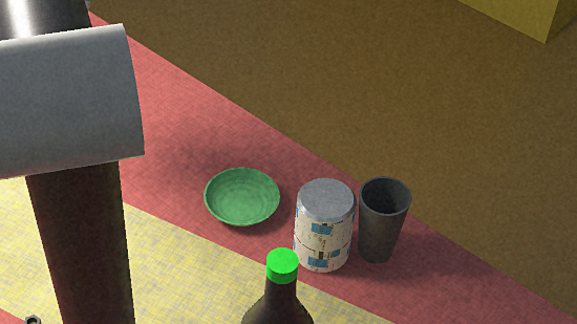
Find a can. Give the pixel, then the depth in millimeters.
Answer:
[323, 224], 1188 millimeters

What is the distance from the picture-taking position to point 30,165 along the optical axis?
551 mm

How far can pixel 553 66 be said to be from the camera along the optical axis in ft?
8.312

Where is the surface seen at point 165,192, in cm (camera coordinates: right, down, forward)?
(-17.2, 4.2, 134.6)

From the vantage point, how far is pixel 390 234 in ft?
4.026

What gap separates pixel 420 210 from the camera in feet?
7.165

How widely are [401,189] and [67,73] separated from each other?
0.748 metres

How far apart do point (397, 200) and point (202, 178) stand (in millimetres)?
286

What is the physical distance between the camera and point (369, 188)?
123.8 centimetres

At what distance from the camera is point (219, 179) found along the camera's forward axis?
52.88 inches

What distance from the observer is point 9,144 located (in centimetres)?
53.5

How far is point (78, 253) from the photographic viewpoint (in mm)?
668

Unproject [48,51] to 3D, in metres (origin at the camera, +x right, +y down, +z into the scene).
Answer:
(-0.136, -0.063, 0.544)
